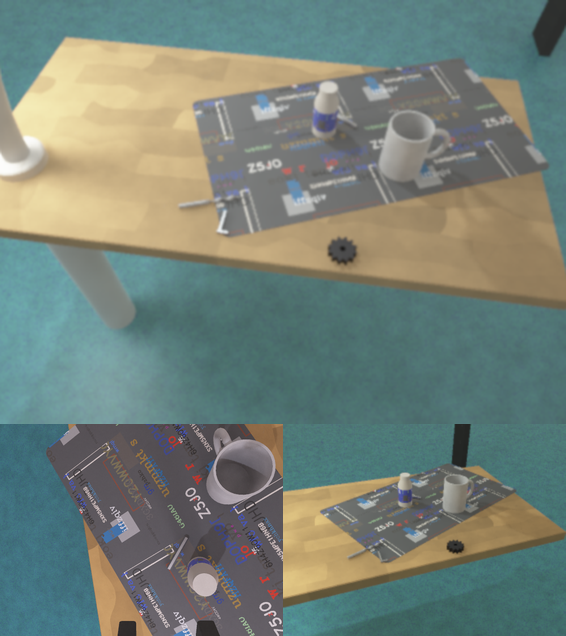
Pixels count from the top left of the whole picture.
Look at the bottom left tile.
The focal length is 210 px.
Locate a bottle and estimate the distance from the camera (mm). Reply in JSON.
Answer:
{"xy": [202, 576], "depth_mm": 264}

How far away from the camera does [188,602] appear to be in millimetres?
366

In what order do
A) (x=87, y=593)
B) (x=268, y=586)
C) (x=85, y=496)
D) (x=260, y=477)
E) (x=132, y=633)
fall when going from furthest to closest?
(x=87, y=593) > (x=85, y=496) > (x=268, y=586) > (x=260, y=477) > (x=132, y=633)

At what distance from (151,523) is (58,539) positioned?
89.5 centimetres

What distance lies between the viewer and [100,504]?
1.302 feet

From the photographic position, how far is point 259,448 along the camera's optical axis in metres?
0.256

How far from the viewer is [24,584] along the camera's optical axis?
3.888 feet

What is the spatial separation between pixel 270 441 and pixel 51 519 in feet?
3.526

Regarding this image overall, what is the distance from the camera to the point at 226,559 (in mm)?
351

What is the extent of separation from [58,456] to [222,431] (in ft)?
1.013

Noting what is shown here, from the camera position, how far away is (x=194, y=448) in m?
0.357

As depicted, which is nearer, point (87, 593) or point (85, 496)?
point (85, 496)

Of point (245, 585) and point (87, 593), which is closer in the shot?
point (245, 585)

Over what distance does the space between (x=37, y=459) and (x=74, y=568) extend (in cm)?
64.2

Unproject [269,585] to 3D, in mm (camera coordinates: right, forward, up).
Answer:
(211, 337, -91)

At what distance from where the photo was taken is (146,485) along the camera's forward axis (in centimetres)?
37.7

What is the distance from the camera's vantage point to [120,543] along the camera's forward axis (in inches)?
15.38

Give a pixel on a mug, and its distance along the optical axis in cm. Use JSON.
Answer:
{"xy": [239, 469], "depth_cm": 33.9}

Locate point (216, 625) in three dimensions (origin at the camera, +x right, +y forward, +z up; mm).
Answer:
(130, 357, -167)
